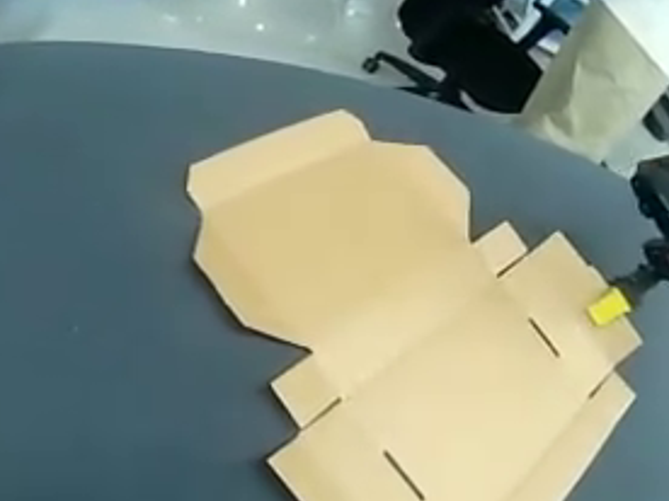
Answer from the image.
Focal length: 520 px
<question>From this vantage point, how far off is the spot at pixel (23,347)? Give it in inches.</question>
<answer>Its depth is about 11 inches.</answer>
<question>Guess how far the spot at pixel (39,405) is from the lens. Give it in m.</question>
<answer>0.27 metres, roughly.</answer>
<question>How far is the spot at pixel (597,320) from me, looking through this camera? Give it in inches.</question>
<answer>Looks like 19 inches.</answer>
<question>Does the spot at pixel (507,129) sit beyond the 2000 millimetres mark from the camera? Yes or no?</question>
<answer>No.</answer>
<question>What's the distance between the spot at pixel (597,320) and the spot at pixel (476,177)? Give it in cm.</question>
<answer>Somewhere around 20 centimetres.</answer>
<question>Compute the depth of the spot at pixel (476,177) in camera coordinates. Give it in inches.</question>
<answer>I'd estimate 22 inches.</answer>
